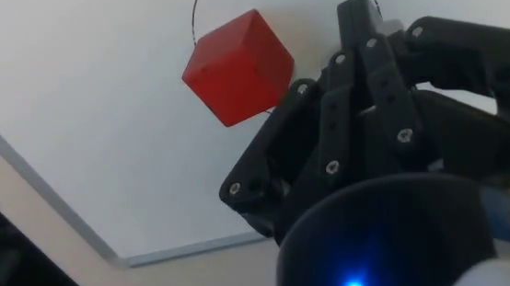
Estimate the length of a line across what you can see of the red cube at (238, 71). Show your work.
Physical size ≈ 6.6 cm
Edge pixels: (201, 99), (279, 41)
Apparent size = √((279 - 201)² + (99 - 41)²) = 97 px
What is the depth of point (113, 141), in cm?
47.1
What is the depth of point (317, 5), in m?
0.369
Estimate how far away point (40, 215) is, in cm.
55.5
